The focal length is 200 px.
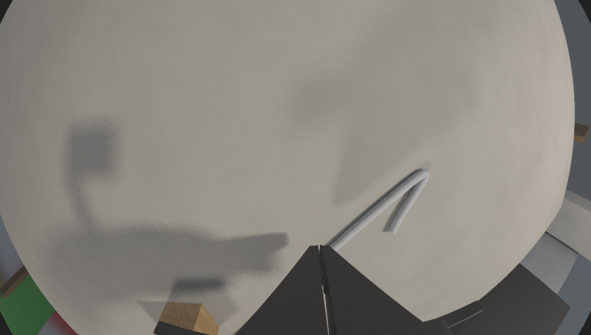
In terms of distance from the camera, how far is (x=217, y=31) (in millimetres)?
86

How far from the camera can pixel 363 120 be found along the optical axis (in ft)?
0.343

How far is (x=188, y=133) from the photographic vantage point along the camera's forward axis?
98 mm

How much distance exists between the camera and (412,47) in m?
0.095

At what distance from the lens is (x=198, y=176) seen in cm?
10.5

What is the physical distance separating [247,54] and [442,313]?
1.190 ft

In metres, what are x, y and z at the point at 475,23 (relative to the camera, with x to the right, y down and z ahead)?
(0.147, -0.118, 0.090)

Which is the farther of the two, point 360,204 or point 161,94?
point 360,204

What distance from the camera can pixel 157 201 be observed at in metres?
0.106

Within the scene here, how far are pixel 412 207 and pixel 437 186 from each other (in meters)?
0.025

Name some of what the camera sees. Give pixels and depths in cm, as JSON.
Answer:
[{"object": "cube", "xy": [189, 317], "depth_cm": 11.5}]

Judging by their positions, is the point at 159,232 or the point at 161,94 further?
the point at 159,232

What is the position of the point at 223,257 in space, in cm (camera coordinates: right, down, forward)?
(-4.7, 5.9, 12.0)

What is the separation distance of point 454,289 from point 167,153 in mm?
316

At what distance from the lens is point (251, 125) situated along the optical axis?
10.1 cm

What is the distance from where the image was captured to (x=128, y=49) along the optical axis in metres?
0.080

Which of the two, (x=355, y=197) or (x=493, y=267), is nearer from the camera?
(x=355, y=197)
